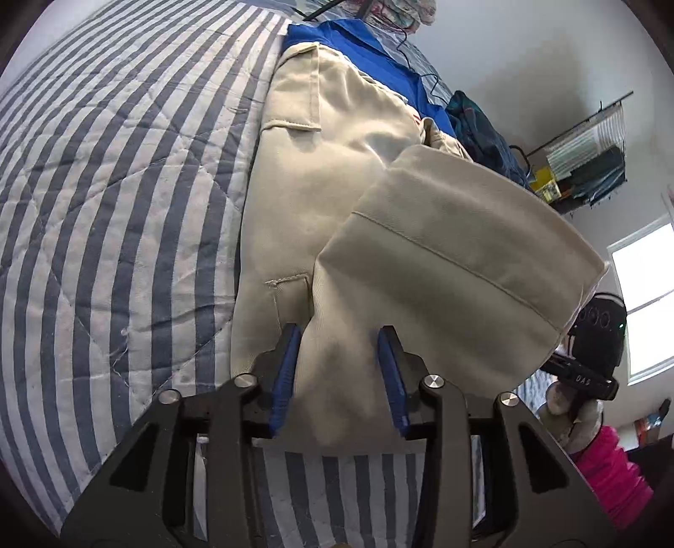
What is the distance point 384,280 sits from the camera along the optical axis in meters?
0.115

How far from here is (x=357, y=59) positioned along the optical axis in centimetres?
29.6

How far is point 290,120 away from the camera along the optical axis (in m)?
0.152

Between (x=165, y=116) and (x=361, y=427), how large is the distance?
213 millimetres

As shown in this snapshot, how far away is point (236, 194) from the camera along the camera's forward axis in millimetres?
135

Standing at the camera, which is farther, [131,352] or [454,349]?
[454,349]

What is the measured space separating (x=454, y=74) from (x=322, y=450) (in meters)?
1.959

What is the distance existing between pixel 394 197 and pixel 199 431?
0.121 m

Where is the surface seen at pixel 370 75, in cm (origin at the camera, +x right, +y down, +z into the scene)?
(5.0, -27.6, 29.4)

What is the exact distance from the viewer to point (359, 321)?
114 mm

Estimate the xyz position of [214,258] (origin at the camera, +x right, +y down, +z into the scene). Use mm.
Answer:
(-60, -5, 118)

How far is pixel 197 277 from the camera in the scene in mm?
111

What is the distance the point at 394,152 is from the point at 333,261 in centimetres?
12.6

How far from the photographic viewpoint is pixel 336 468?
116mm

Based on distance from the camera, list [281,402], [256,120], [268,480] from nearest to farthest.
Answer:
1. [281,402]
2. [268,480]
3. [256,120]

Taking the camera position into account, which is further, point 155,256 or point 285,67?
point 285,67

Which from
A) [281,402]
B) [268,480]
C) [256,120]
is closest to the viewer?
[281,402]

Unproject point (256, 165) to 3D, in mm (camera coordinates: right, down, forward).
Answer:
(-46, -60, 138)

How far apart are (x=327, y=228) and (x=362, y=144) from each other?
0.091m

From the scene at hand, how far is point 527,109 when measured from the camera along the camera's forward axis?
1.352 meters

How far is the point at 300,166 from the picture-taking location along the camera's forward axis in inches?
5.58

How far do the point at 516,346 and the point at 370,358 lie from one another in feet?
0.227

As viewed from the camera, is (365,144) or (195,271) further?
(365,144)
